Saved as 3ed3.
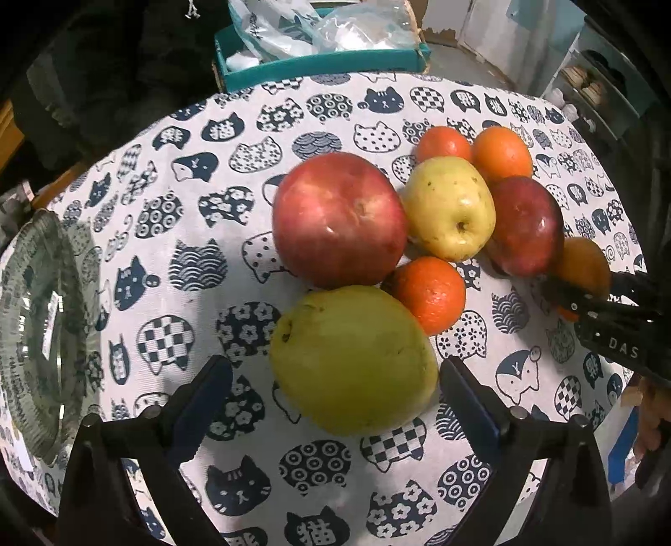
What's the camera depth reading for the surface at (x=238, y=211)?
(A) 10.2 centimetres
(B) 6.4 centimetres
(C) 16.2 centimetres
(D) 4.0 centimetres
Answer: (C)
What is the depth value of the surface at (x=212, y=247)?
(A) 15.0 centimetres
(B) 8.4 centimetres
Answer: (A)
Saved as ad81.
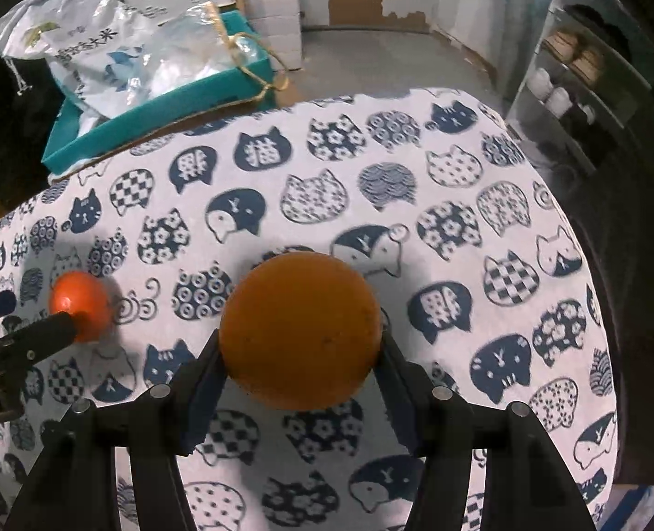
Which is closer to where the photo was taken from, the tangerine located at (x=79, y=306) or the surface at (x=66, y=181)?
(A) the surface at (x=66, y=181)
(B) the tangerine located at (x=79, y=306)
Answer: (B)
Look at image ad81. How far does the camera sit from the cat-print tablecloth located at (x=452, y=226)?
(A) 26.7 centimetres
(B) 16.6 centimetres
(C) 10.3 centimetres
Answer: (B)
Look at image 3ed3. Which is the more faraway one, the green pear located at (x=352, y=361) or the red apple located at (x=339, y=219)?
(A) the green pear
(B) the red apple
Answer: (B)
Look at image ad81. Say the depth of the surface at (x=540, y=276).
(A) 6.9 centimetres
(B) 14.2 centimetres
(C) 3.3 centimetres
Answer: (B)
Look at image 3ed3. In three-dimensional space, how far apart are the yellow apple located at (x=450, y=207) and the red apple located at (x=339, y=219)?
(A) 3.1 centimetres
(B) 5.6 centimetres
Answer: (B)
